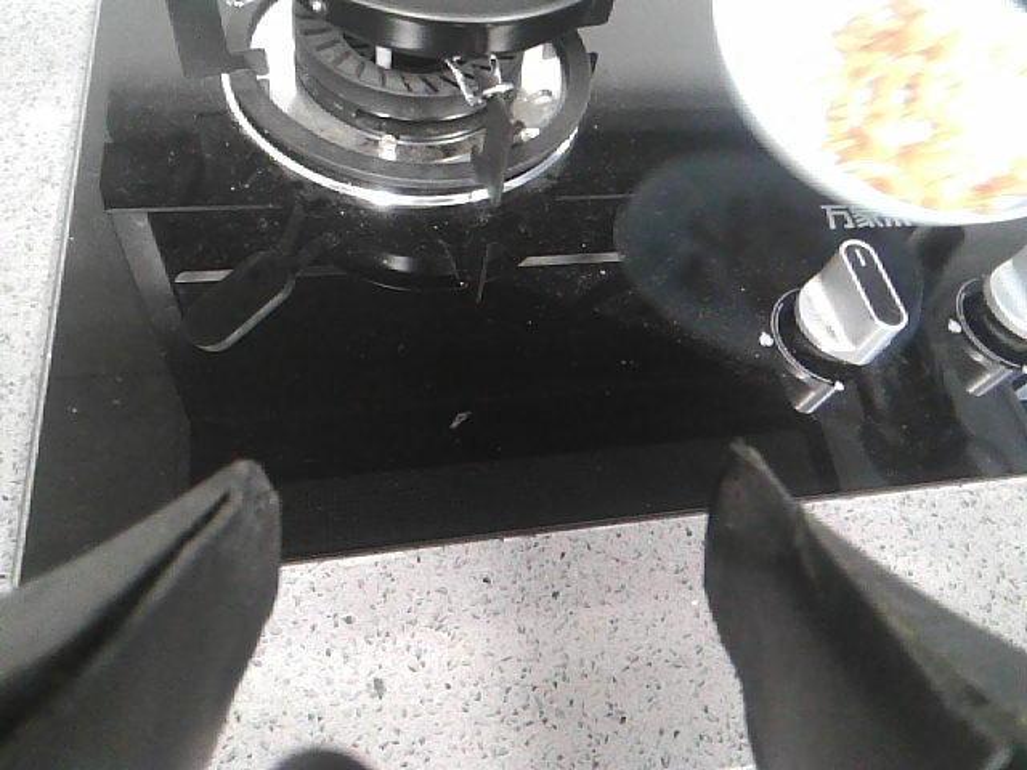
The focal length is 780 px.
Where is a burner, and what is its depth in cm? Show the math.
Location: (382, 127)
Edge pixels: (225, 90), (577, 131)
Apparent size = √((577 - 225)² + (131 - 90)²) = 354 px
Physical size ≈ 16.4 cm
Depth = focal length × physical size / apparent size = 780 × 16.4 / 354 = 36.1 cm
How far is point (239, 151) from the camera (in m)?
0.356
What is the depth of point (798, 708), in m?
0.086
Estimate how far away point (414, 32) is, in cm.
28.9
